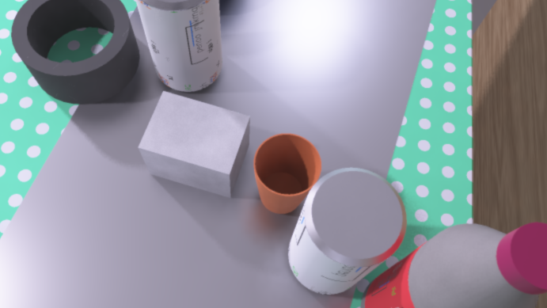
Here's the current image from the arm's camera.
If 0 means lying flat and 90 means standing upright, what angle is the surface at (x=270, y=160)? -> 83 deg
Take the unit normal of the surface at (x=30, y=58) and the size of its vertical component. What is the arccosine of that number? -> 0 deg
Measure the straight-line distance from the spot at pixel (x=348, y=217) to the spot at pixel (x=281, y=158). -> 5.0 inches
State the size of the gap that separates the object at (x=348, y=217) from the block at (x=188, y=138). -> 2.5 inches
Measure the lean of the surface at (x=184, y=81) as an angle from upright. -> 0 deg
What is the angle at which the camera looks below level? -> 65 deg
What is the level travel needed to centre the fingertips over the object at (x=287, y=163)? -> 5.9 inches
